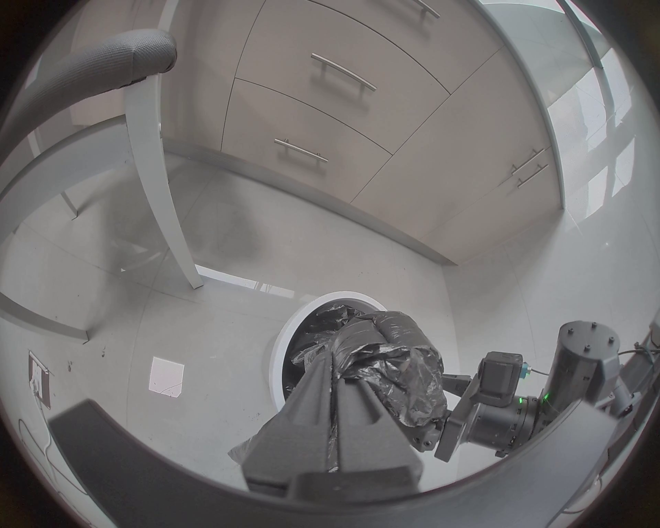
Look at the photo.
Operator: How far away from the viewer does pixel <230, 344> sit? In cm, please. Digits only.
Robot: 35.1
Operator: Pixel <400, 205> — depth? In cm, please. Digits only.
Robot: 58.8
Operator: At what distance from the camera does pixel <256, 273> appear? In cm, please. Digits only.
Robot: 45.7
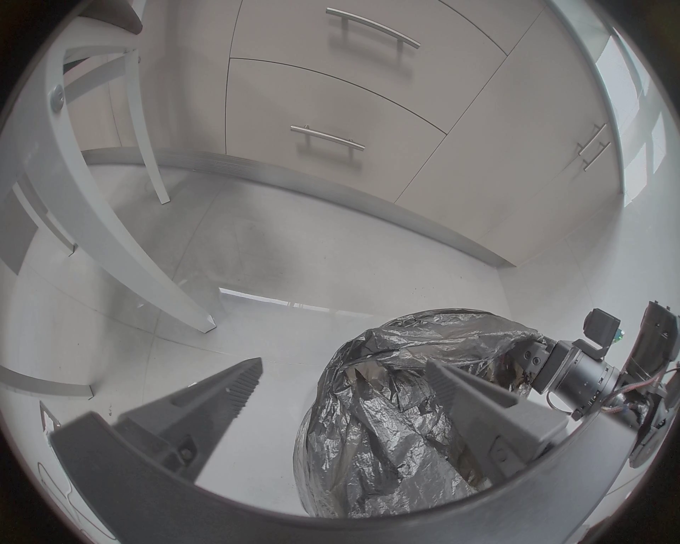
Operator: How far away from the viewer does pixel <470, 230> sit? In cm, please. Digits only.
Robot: 53.3
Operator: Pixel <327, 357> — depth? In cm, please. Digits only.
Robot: 34.6
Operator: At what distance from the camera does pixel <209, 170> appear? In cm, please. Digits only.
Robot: 43.6
